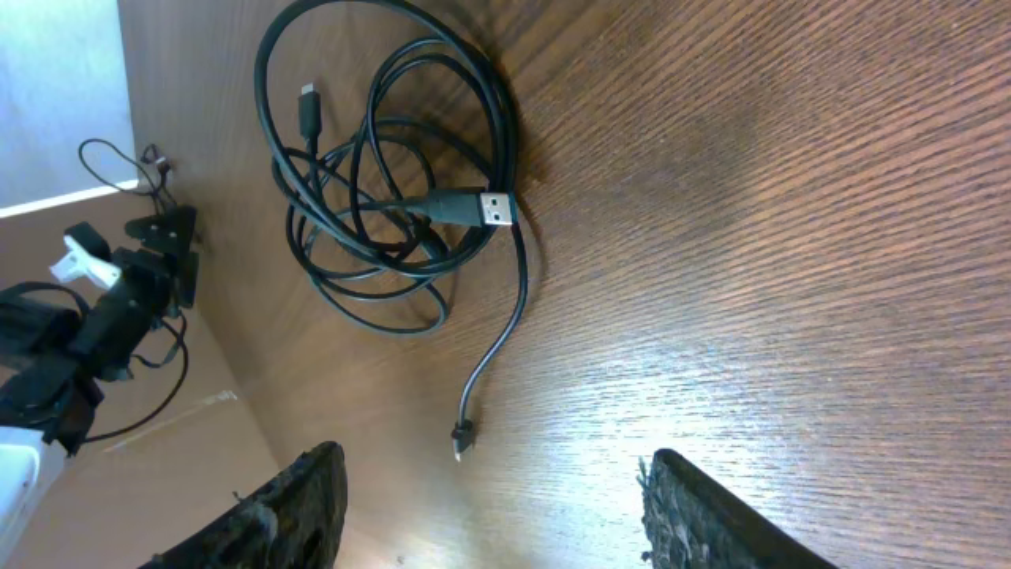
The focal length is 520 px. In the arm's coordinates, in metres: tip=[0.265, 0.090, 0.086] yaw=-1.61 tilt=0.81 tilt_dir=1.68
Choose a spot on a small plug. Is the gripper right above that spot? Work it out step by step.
Small plug: pixel (465, 435)
Where the gripper would land: (734, 286)
Gap right in the image ≈ -0.121 m
Gap up in the image ≈ -0.151 m
Image right, in the arm's axes = (cos(yaw), sin(yaw)) = (cos(-1.61), sin(-1.61)) = (-0.039, -0.999)
Image up, in the arm's axes = (-sin(yaw), cos(yaw)) = (0.999, -0.039)
Move = gap right × image right + gap up × image up = -0.121 × (-0.039, -0.999) + (-0.151) × (0.999, -0.039) = (-0.146, 0.127) m
New position = tip + move = (0.265, 0.090) + (-0.146, 0.127) = (0.119, 0.217) m
Length of the move = √((-0.146)² + 0.127²) = 0.194 m
Lined up (within 0.02 m)? 0.194 ≥ 0.02, so no
